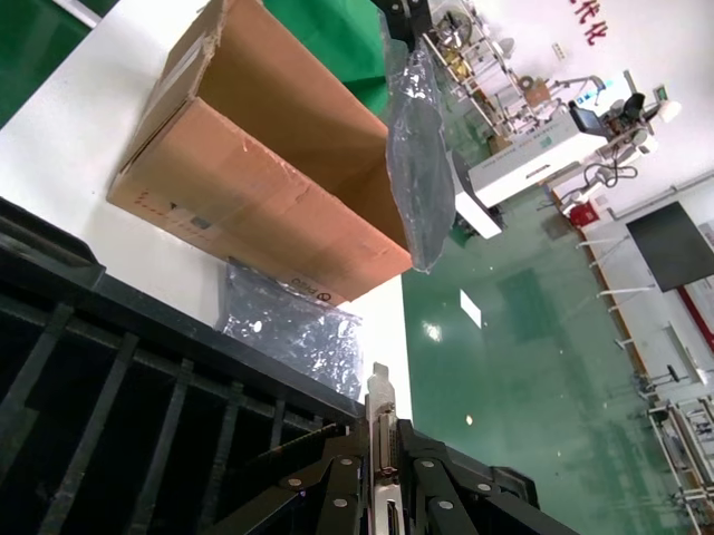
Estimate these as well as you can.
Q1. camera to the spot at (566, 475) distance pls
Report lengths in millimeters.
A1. roughly 3001 mm

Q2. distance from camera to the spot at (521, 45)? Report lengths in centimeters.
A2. roughly 602.6 cm

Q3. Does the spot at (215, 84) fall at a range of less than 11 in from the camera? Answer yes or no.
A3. no

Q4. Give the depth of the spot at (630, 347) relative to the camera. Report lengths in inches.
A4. roughly 242.8 in

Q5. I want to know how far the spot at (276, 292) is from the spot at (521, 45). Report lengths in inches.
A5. roughly 266.3 in

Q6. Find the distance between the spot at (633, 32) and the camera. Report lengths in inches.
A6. roughly 227.4 in

